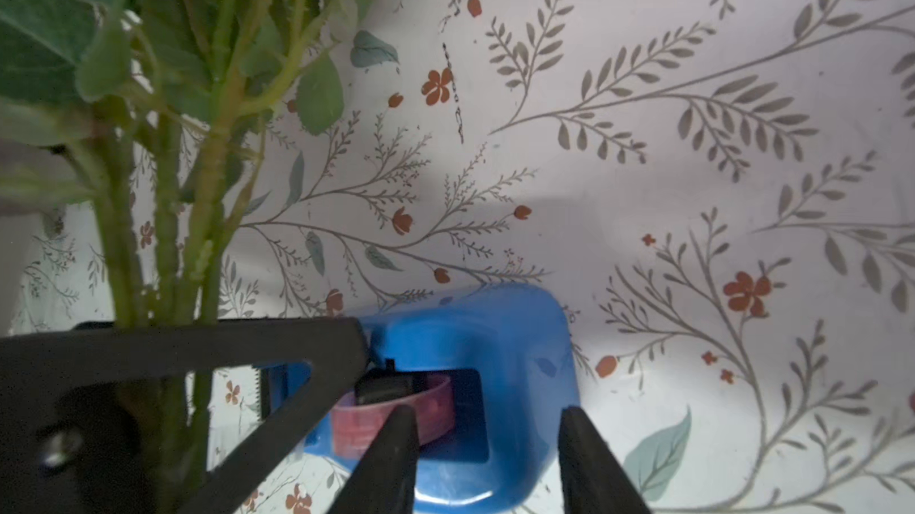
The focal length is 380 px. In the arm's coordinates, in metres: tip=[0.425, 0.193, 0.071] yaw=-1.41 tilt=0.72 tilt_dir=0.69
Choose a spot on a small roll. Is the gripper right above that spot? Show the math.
Small roll: pixel (434, 415)
Going straight down, the gripper lands at: (499, 422)
Gap right in the image ≈ -0.022 m
Gap up in the image ≈ -0.003 m
Image right, in the arm's axes = (cos(yaw), sin(yaw)) = (cos(-1.41), sin(-1.41)) = (0.160, -0.987)
Image up, in the arm's axes = (-sin(yaw), cos(yaw)) = (0.987, 0.160)
Move = gap right * image right + gap up * image up = -0.022 * (0.160, -0.987) + (-0.003) * (0.987, 0.160) = (-0.006, 0.021) m
Target = tip + move = (0.425, 0.193) + (-0.006, 0.021) = (0.419, 0.214) m
Distance to move = sqrt((-0.006)^2 + 0.021^2) = 0.022 m
Lined up (within 0.02 m)? 0.022 >= 0.02, so no
